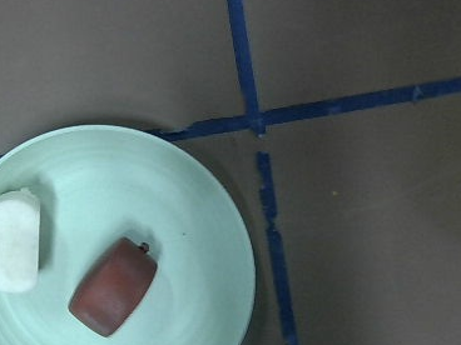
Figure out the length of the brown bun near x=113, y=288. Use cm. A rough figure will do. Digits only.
6
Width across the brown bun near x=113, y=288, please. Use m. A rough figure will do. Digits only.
0.04
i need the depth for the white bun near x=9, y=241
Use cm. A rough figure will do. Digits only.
36
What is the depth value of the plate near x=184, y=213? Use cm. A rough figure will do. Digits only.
37
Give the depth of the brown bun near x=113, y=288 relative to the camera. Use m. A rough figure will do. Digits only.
0.35
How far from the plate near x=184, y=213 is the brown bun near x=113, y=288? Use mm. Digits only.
64
